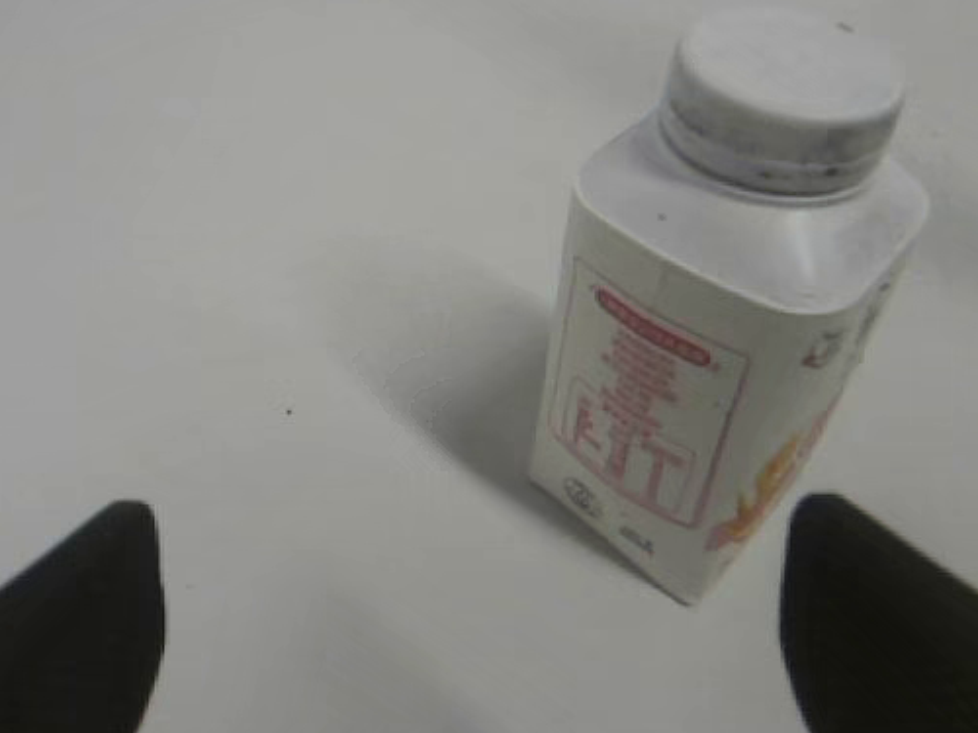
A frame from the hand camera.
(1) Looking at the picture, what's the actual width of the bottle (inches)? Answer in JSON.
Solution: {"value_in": 2.5}
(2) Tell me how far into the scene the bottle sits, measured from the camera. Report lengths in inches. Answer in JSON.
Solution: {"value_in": 7.1}
